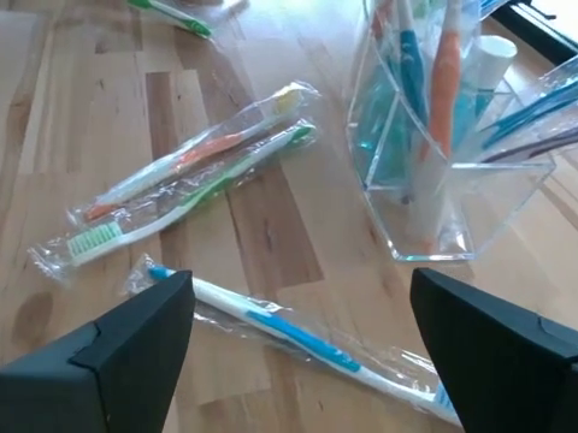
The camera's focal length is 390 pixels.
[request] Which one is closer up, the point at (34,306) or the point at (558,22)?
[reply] the point at (34,306)
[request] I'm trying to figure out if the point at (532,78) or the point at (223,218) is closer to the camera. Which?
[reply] the point at (223,218)
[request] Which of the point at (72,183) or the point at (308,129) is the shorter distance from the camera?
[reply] the point at (72,183)
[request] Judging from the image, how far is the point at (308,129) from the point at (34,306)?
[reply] ~8 in
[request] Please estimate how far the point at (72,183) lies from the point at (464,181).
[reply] ~9 in
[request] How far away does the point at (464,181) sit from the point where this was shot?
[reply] ~8 in
